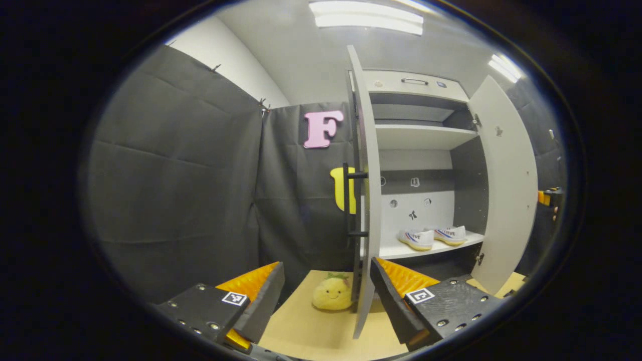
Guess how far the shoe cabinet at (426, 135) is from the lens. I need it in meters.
0.52 m, roughly.
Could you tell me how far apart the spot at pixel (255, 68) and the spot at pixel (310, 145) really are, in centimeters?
About 170 cm apart.
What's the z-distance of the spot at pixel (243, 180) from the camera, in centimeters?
Around 94 cm.
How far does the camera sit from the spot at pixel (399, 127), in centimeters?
About 49 cm from the camera.
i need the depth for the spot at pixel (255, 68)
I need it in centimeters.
Roughly 150 cm from the viewpoint.
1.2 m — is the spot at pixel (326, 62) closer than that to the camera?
no
